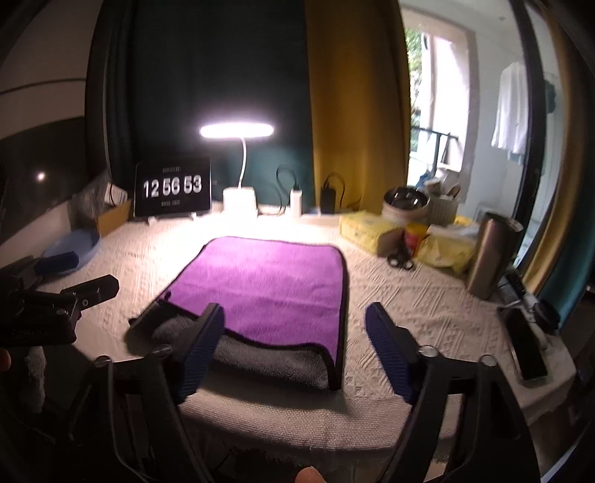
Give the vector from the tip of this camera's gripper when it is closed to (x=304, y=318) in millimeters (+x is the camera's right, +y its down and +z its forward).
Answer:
(13, 69, 178)

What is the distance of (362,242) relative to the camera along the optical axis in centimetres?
48.2

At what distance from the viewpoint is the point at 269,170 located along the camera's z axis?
2.016ft

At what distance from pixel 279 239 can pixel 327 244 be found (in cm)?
11.0

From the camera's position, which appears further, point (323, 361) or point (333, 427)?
point (323, 361)

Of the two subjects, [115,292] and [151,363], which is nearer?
[151,363]

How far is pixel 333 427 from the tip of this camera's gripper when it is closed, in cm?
15.8

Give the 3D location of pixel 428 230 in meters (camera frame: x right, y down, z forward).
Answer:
(0.284, -0.028, 0.426)

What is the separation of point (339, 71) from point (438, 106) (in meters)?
2.19

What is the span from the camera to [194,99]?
528 millimetres

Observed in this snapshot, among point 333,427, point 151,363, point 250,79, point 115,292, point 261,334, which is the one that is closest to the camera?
point 151,363

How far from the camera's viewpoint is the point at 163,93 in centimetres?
50.5

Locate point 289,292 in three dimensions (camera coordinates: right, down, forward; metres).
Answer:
(-0.008, 0.078, 0.356)

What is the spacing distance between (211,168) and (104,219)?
35.3 cm

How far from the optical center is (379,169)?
0.55 m

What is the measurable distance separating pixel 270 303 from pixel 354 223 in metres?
0.27

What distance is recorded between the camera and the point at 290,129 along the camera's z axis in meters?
0.55

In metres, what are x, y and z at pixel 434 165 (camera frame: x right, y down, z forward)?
(1.467, -0.809, 1.975)

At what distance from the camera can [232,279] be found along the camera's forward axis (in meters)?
0.38

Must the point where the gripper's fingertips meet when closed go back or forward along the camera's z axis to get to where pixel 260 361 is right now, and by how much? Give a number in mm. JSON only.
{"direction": "forward", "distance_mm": 99}

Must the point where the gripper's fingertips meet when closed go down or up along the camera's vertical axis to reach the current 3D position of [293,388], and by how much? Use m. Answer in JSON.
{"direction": "down", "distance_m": 0.119}

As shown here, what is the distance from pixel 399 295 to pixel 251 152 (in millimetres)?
510

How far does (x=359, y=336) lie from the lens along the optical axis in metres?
0.28

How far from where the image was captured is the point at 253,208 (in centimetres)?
62.5

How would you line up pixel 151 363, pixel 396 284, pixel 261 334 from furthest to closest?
pixel 396 284, pixel 261 334, pixel 151 363

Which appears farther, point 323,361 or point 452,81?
point 452,81

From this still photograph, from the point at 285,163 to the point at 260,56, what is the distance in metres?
0.32
